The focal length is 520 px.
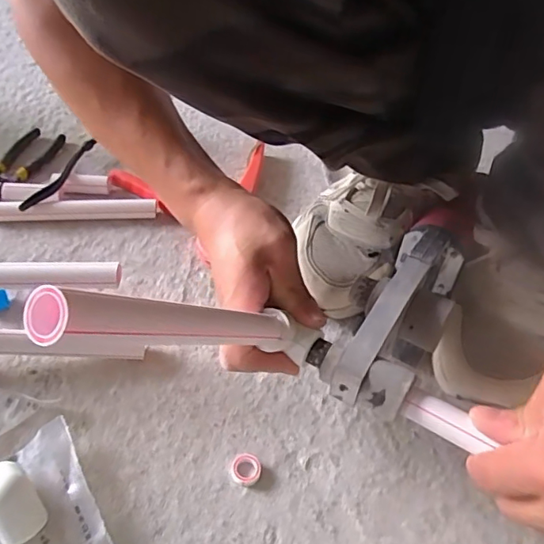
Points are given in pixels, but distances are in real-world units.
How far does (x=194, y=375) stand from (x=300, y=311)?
122 millimetres

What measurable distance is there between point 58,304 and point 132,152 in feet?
0.835

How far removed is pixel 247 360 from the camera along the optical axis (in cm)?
35.0

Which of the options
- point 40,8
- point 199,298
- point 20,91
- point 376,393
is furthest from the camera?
point 20,91

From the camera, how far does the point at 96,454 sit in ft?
1.241

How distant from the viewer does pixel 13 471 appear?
0.340 metres

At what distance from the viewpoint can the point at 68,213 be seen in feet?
1.815

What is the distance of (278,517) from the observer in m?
0.362

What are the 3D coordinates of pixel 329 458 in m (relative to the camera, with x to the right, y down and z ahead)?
(0.042, 0.138, 0.395)

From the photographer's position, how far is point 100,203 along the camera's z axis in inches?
21.64

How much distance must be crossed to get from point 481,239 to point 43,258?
1.321 feet

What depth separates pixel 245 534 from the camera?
353mm

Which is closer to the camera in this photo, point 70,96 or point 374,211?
point 70,96

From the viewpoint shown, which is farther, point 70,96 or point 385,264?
point 385,264

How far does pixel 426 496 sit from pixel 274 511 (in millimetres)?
109

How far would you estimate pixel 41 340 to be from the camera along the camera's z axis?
0.167 meters

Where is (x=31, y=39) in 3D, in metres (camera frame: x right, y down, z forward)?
(-0.186, -0.180, 0.383)

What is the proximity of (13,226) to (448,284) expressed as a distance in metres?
0.437

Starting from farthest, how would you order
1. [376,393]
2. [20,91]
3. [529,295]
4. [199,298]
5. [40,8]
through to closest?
1. [20,91]
2. [199,298]
3. [529,295]
4. [40,8]
5. [376,393]

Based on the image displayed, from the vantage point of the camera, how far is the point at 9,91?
71.9cm

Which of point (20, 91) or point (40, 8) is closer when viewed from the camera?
point (40, 8)

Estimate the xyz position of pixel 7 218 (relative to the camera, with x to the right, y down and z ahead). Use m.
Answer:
(-0.285, -0.058, 0.537)

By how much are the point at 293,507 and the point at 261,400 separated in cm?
8.4
